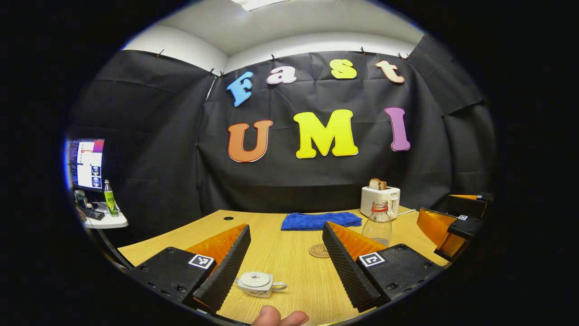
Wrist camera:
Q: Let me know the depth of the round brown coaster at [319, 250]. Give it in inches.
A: About 14 in from the camera.
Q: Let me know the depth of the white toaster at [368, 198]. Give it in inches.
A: About 23 in from the camera.
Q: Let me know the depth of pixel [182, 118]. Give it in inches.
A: About 31 in from the camera.
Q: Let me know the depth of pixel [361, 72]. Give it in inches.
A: About 28 in from the camera.
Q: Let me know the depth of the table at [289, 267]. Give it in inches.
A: About 11 in from the camera.
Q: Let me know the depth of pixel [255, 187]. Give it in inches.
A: About 32 in from the camera.
